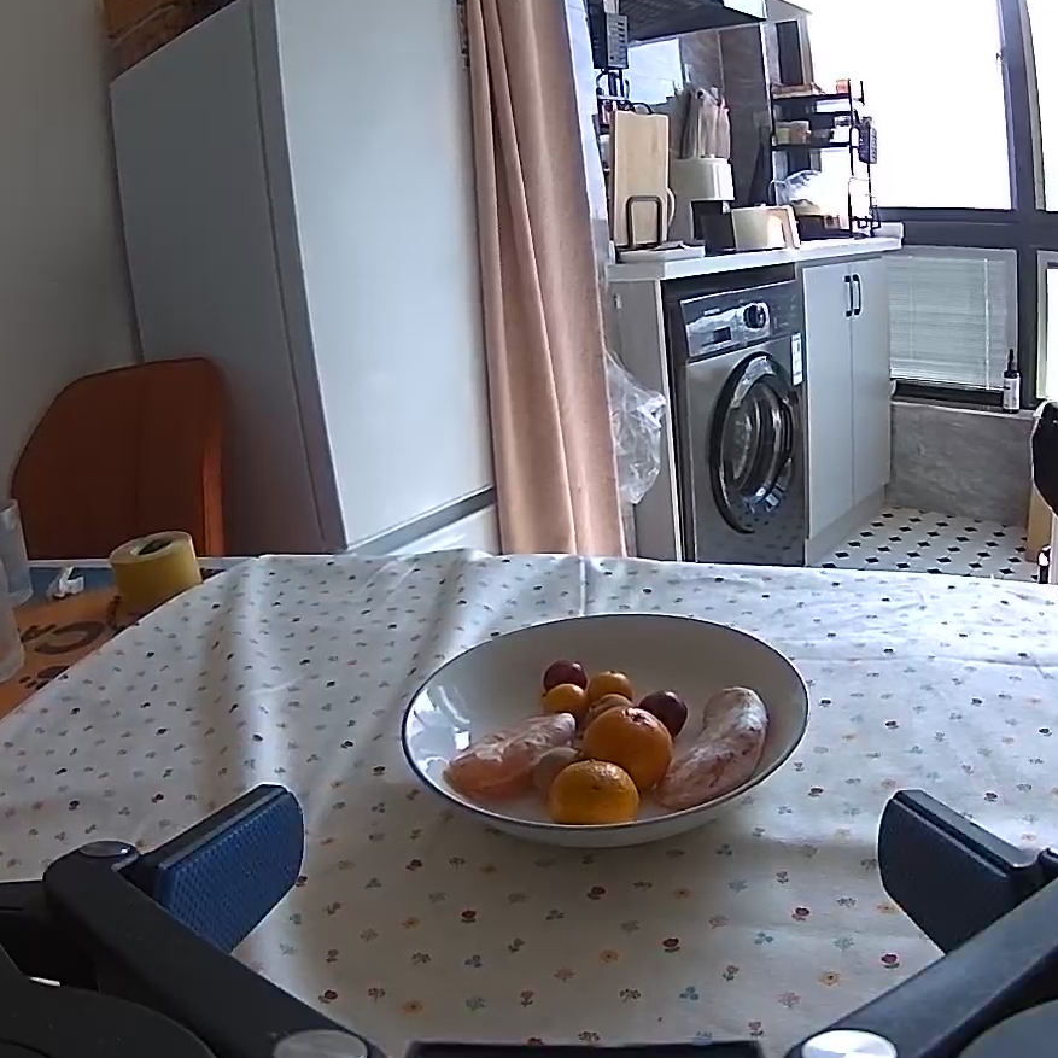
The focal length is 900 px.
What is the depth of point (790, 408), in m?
2.289
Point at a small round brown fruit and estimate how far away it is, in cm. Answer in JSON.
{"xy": [664, 705], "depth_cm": 47.4}
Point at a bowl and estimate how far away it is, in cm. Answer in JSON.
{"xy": [475, 694], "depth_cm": 51.0}
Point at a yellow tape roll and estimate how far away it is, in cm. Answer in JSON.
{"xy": [153, 568], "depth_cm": 72.9}
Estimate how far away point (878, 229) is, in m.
2.717
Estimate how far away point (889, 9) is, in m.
2.481
